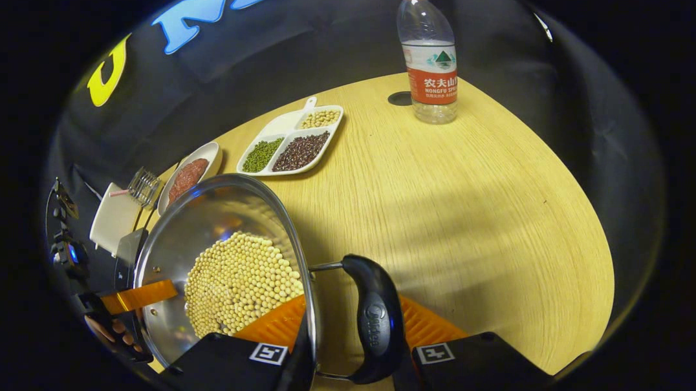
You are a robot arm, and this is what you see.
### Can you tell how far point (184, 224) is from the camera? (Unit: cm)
Somewhere near 20.4 centimetres.

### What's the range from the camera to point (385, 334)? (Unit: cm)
Around 7.3 centimetres.

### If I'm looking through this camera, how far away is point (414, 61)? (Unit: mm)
176 millimetres or so.

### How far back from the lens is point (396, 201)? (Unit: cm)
About 19.2 centimetres from the camera.

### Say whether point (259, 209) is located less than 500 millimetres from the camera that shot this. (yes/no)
yes

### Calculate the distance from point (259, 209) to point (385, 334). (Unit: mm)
That's roughly 168 millimetres.

